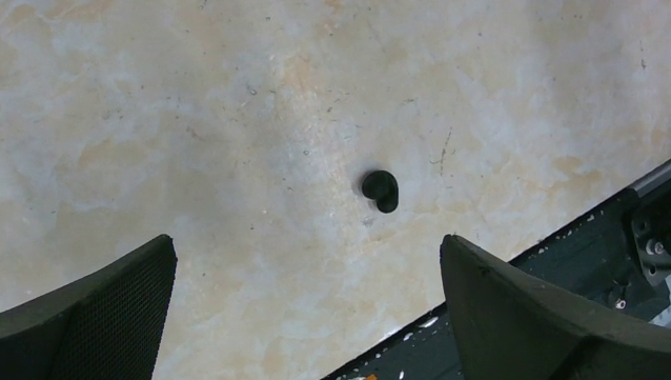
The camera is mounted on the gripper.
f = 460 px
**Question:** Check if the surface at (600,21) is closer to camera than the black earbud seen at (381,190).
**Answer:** no

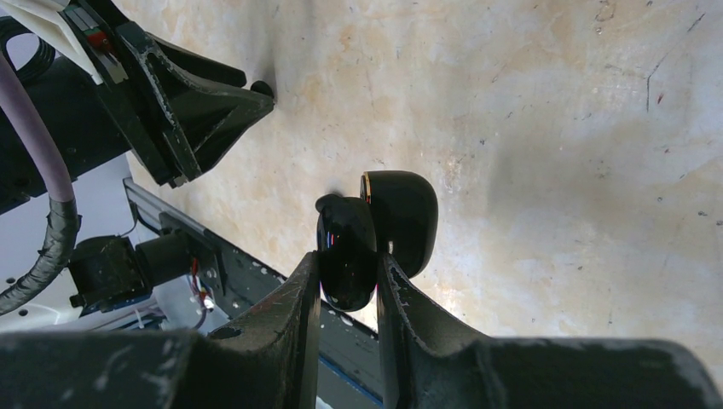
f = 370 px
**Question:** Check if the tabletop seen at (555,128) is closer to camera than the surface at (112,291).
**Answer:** yes

